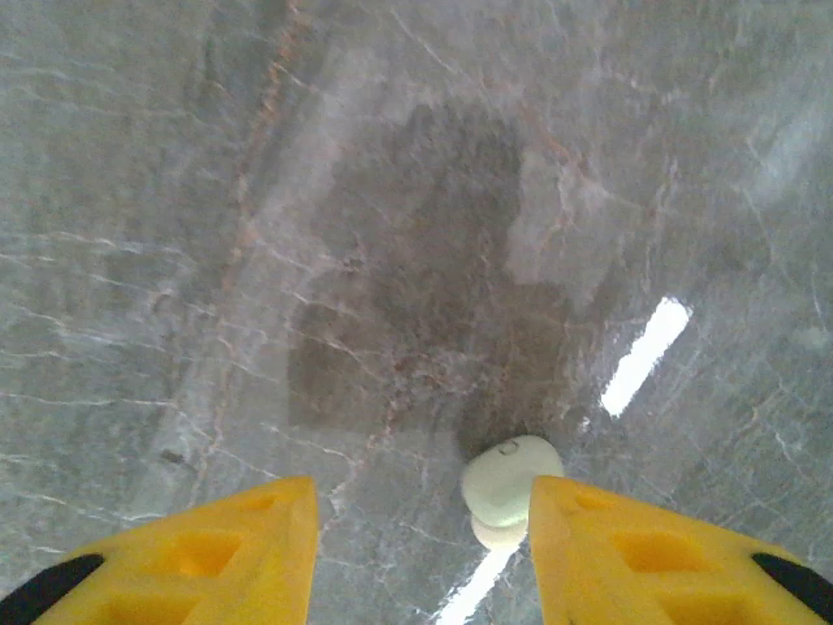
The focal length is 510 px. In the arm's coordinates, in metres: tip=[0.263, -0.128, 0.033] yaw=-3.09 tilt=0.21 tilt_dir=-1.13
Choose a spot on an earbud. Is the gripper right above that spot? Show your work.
Earbud: pixel (510, 485)
Where the gripper would land: (431, 442)
Gap right in the picture ≈ 0.017 m
Gap up in the picture ≈ -0.002 m
Picture right, in the arm's axes = (cos(yaw), sin(yaw)) = (cos(-3.09), sin(-3.09)) = (-0.999, -0.052)
Picture up, in the arm's axes = (-sin(yaw), cos(yaw)) = (0.052, -0.999)
Move = gap right * picture right + gap up * picture up = 0.017 * (-0.999, -0.052) + (-0.002) * (0.052, -0.999) = (-0.017, 0.001) m
Goal = tip + move = (0.263, -0.128) + (-0.017, 0.001) = (0.246, -0.127) m
Distance to move = sqrt((-0.017)^2 + 0.001^2) = 0.017 m
Lined up (within 0.02 m)? 0.017 < 0.02, so yes
